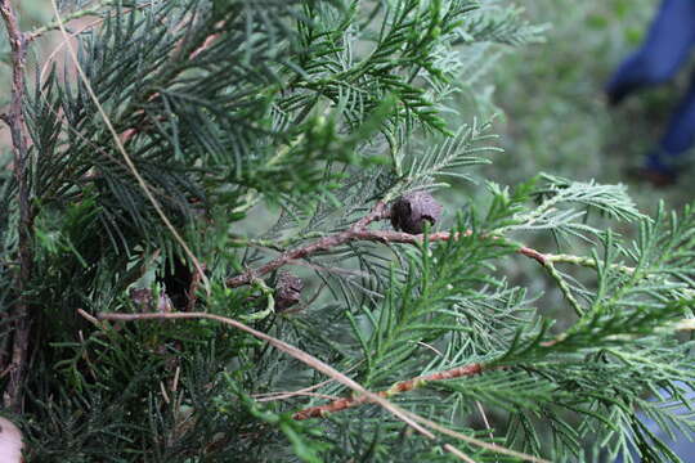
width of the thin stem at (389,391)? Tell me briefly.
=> It's about 0.3 cm across.
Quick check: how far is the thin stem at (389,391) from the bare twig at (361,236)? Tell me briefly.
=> I'd say 5.8 cm.
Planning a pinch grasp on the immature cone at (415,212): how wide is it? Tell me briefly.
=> I'd estimate 1.8 cm.
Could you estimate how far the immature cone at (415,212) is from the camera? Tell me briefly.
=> 35.3 cm.
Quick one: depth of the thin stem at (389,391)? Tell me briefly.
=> It's 33.4 cm away.
